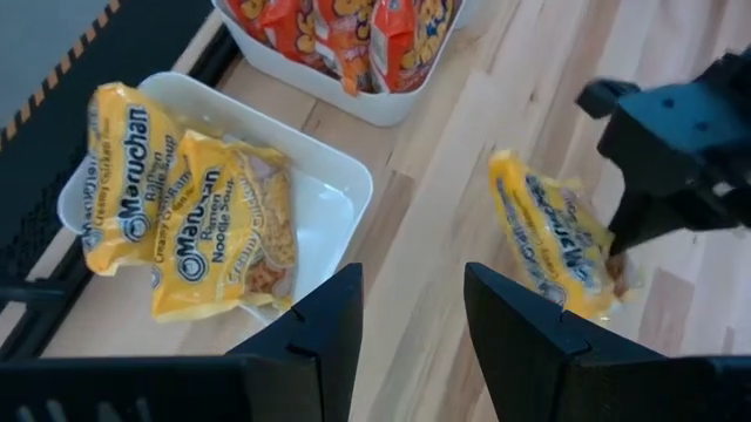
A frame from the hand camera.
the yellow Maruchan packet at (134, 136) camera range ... 25.5 centimetres
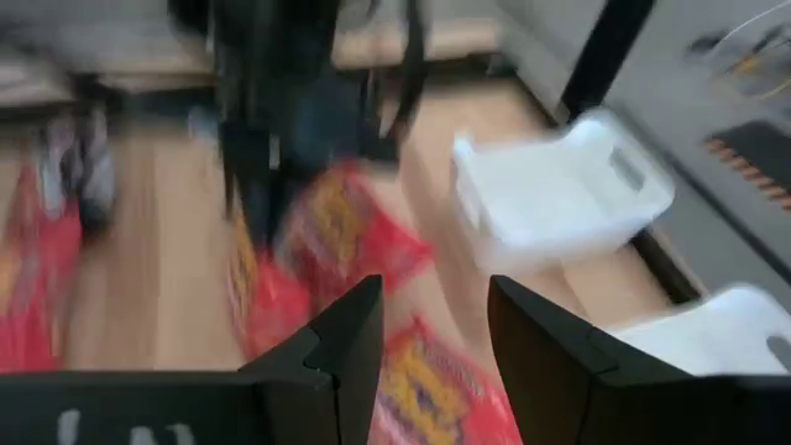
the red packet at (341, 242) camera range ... 35.8 centimetres
